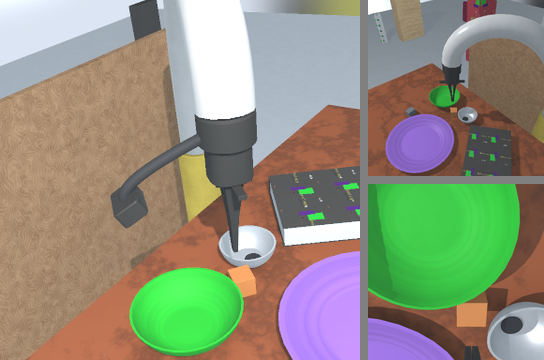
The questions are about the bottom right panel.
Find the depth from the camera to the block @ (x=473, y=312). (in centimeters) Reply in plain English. In camera coordinates, the block @ (x=473, y=312) has a depth of 18.6 centimeters.
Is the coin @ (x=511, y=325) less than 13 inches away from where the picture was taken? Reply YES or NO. YES
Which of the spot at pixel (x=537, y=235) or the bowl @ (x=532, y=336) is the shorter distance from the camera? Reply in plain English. Between the spot at pixel (x=537, y=235) and the bowl @ (x=532, y=336), the one more in the foreground is the spot at pixel (x=537, y=235).
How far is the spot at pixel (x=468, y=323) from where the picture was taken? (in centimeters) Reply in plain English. Relative to the camera, the spot at pixel (x=468, y=323) sits at a depth of 19.3 centimeters.
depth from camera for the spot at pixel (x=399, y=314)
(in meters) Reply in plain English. From the viewpoint of this photo, the spot at pixel (x=399, y=314) is 0.227 meters away.
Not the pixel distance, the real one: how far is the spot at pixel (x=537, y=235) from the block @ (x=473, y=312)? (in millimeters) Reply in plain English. Going straight from the spot at pixel (x=537, y=235) to the block @ (x=473, y=312) covers 98 millimeters.
